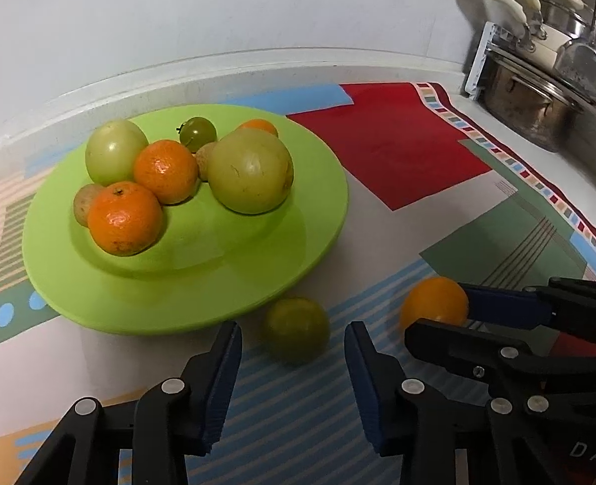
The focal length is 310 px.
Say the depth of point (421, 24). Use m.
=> approx. 0.342 m
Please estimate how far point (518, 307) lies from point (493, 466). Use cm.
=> approx. 9.8 cm
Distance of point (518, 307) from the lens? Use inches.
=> approx. 4.6 in
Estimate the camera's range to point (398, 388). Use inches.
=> approx. 2.9 in
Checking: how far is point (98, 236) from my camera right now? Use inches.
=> approx. 5.2 in
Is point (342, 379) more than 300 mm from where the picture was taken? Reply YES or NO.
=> NO
